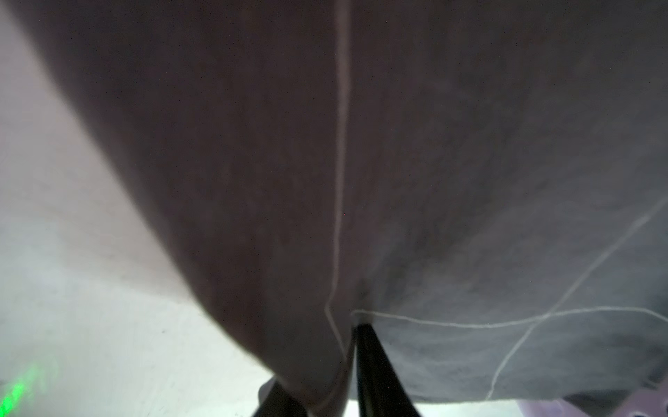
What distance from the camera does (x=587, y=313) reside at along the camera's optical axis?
0.078m

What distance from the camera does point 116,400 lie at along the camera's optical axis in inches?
4.34

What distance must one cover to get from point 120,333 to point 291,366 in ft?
0.204

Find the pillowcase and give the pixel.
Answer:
(469, 180)

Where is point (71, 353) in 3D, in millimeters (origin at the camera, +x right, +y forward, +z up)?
(-96, 85, -51)

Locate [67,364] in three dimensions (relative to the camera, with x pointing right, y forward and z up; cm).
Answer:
(-10.1, 8.9, -5.7)

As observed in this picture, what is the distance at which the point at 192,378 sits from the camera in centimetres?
10.6

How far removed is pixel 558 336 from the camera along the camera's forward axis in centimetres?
8.5

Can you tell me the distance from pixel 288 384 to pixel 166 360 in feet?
0.211

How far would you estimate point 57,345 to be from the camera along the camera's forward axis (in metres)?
0.081

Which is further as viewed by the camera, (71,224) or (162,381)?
(162,381)

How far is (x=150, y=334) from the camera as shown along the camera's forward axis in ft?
0.274

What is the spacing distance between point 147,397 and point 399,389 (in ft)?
0.410

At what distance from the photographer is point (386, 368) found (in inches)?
2.76

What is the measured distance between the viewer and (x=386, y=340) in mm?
90

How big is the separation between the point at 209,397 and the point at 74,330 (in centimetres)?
7.2

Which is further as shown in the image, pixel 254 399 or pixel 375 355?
pixel 254 399
